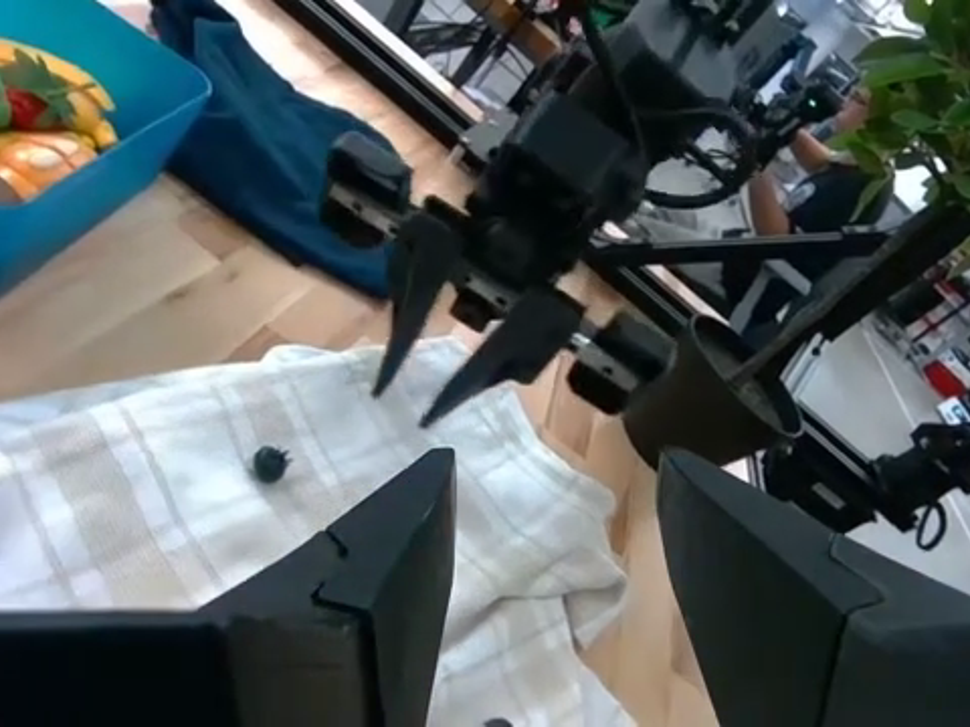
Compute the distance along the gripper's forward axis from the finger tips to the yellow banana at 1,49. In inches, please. 10.5 inches
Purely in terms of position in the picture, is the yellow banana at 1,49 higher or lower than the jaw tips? higher
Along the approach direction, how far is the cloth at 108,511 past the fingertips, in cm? 9.7 centimeters
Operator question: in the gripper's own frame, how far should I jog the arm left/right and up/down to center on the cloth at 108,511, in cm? left: 14.9 centimeters, then down: 6.7 centimeters
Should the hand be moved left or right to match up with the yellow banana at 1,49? left
